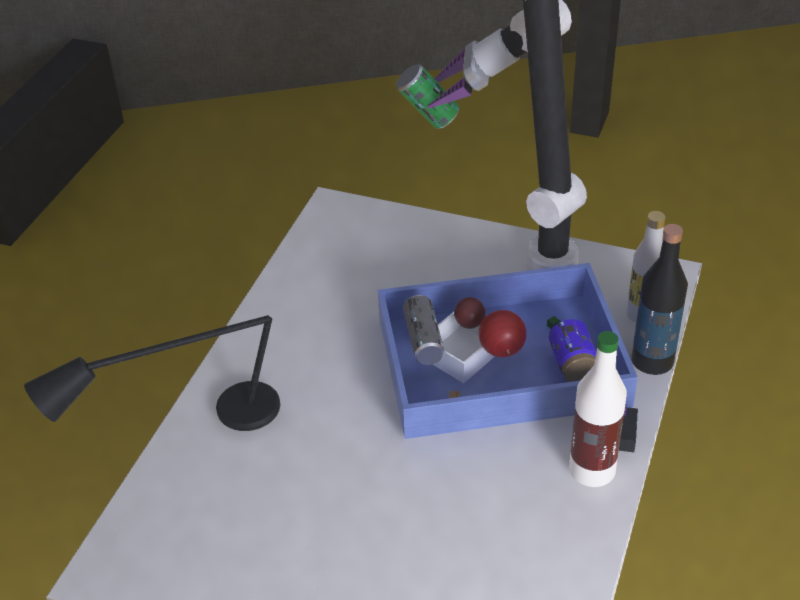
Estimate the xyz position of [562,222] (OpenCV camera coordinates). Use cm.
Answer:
(30.5, -14.6, 227.0)

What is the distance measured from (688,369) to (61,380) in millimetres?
2087

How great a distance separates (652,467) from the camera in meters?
3.18

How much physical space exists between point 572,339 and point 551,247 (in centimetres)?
26.2

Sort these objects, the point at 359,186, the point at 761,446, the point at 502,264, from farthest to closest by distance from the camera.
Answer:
the point at 359,186, the point at 761,446, the point at 502,264

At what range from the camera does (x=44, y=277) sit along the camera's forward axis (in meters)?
3.81

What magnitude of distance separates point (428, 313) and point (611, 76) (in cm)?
239.0

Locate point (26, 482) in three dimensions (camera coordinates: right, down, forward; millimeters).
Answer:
(-991, 484, 3206)

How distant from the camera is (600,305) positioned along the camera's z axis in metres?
2.18

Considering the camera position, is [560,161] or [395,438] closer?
[395,438]

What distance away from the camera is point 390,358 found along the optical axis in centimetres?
212.9

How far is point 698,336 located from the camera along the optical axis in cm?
353.6

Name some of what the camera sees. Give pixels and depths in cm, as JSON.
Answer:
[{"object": "can", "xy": [425, 95], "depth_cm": 233.1}, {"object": "bottle", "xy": [661, 308], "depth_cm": 203.5}]

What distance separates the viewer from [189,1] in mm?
4264

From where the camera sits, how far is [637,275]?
85.50 inches

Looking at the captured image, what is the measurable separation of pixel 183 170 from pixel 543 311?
2250mm

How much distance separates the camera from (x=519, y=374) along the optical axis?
214.8 centimetres

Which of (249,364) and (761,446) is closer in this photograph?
(249,364)
